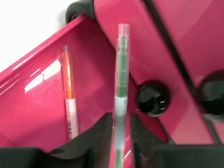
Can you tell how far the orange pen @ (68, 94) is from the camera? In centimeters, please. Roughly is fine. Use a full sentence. The estimated depth of the orange pen @ (68, 94) from the camera is 20 centimeters.
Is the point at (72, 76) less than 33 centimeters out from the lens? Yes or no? yes
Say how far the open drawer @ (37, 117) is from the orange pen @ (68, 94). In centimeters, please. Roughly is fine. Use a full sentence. The vector from the open drawer @ (37, 117) to the orange pen @ (68, 94) has a length of 4 centimeters.
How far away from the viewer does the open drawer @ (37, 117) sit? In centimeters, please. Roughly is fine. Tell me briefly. The open drawer @ (37, 117) sits 18 centimeters from the camera.
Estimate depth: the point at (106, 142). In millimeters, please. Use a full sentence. In camera coordinates, the point at (106, 142) has a depth of 110 millimeters.
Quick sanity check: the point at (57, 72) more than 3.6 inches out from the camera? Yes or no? yes
